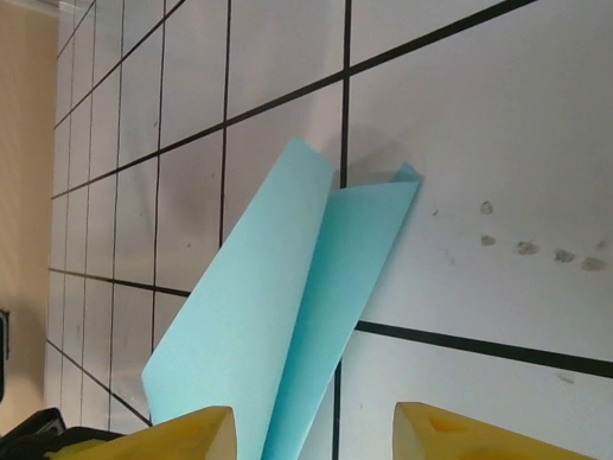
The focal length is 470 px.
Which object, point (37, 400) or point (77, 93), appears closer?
point (77, 93)

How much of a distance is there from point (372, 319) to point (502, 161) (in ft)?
0.233

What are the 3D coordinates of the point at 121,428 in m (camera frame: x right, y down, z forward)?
(-0.157, 0.168, 0.384)

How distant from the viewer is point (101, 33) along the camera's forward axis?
0.489 metres

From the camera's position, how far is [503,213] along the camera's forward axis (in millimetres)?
136

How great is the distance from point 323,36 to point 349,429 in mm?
163

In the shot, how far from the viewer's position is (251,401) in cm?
15.9

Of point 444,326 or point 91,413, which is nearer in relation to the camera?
point 444,326

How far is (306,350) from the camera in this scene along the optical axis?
0.607ft

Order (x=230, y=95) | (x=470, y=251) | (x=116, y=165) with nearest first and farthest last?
1. (x=470, y=251)
2. (x=230, y=95)
3. (x=116, y=165)

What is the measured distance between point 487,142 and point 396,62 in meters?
0.051

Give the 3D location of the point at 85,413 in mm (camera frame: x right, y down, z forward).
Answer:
(-229, 190, 471)

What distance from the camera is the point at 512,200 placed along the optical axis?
0.439ft

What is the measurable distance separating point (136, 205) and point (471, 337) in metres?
0.307

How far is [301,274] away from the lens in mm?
160

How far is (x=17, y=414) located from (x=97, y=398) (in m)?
0.360

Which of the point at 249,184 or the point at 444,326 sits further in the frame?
the point at 249,184

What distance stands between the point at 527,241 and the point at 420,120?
0.184 ft

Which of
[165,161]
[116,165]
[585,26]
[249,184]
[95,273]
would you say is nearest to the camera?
[585,26]

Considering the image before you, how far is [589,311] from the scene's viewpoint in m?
0.116

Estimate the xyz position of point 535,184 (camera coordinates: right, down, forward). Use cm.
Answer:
(6.3, -1.2, 12.9)

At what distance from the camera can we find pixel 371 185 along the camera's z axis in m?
0.174

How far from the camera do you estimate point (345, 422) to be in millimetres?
180
